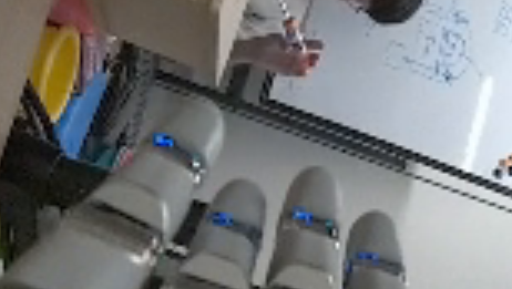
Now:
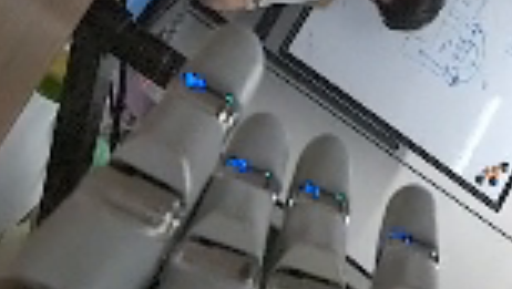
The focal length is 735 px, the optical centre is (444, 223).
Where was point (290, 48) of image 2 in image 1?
[269, 93]
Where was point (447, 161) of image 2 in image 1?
[456, 162]
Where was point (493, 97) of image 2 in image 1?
[489, 83]
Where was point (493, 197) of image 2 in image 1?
out of view
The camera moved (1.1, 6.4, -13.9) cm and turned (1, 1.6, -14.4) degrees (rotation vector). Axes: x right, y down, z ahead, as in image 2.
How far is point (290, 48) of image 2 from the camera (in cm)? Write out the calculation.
In image 1: (269, 93)
Lens distortion: small, but non-square pixels can throw off triangulation
Depth by eye: about 206.5 cm
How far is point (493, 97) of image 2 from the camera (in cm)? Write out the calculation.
In image 1: (489, 83)
Lens distortion: small, but non-square pixels can throw off triangulation
Depth by eye: about 225.4 cm
